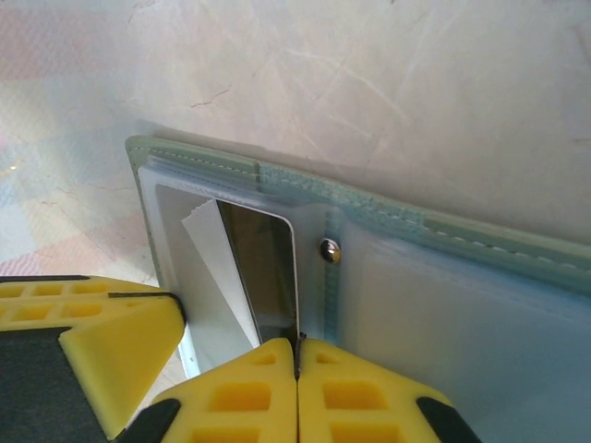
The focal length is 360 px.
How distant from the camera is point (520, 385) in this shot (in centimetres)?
6.1

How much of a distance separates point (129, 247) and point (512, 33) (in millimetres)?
162

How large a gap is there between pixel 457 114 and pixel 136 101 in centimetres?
10.0

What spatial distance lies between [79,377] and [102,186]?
9.3 centimetres

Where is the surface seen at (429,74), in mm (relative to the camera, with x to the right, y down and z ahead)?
(23, -25, 60)

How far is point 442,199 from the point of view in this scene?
67 mm

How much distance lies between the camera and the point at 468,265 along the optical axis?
6.3 centimetres

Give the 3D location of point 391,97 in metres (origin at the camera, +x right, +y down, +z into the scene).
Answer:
(0.018, -0.023, 0.066)

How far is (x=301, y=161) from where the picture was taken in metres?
0.084

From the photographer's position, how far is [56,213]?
0.218m

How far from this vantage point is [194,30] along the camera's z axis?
0.295ft

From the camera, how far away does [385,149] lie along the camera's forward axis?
70 millimetres

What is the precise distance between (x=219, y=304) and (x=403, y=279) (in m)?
0.057

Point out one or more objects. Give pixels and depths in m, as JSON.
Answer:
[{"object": "dark credit card", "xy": [264, 268], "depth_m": 0.087}]

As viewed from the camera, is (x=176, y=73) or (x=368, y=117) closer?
(x=368, y=117)

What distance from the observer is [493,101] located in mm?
56

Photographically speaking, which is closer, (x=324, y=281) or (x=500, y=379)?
(x=500, y=379)

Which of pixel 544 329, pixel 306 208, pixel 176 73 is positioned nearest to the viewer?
pixel 544 329
